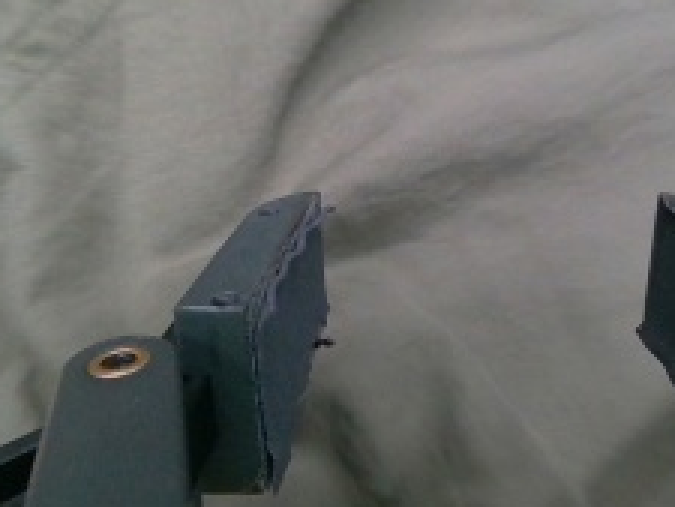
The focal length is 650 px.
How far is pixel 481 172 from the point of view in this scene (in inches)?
6.10

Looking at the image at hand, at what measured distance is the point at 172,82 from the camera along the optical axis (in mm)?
167

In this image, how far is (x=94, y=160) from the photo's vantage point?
0.516 ft

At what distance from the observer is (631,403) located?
120 millimetres

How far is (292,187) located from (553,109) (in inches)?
2.74

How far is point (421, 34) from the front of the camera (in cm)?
17.5

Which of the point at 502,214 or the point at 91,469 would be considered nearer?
the point at 91,469

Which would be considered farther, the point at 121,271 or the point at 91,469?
the point at 121,271

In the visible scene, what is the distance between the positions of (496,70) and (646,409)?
0.094m

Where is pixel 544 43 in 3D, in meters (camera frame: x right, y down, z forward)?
(0.058, -0.059, 0.173)

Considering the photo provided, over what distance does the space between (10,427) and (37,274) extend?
32mm

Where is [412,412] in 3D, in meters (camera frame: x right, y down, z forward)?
(0.015, 0.031, 0.131)

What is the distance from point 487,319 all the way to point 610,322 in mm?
26

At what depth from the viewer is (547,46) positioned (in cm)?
17.2

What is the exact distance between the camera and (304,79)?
16.7 cm

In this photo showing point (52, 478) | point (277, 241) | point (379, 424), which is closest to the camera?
point (52, 478)

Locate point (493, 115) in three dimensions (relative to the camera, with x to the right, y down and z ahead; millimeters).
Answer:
(40, -35, 159)

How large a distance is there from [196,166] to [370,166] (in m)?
0.040

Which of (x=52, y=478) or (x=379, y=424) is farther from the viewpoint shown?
(x=379, y=424)

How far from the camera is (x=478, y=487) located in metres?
0.126

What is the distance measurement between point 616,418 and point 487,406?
0.085 ft

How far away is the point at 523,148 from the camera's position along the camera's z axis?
0.157 m

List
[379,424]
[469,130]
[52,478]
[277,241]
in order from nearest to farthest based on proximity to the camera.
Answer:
1. [52,478]
2. [277,241]
3. [379,424]
4. [469,130]
